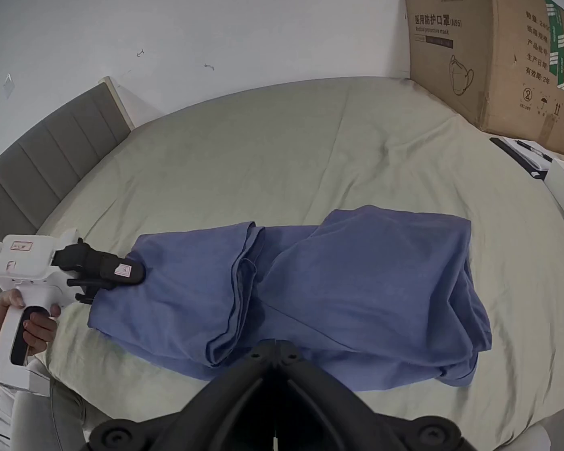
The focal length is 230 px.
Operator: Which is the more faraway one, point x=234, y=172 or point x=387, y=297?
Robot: Point x=234, y=172
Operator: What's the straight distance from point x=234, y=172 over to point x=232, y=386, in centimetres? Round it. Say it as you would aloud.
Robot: Thirty-nine centimetres
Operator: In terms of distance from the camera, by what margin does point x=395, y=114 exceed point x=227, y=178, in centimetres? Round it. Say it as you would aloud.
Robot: Ten centimetres
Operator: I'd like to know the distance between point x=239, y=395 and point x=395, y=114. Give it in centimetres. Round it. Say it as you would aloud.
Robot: Sixty-three centimetres
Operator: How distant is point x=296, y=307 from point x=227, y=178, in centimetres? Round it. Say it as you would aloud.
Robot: Twenty-eight centimetres
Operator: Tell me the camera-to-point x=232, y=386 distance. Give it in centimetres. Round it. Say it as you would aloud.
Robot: Six centimetres
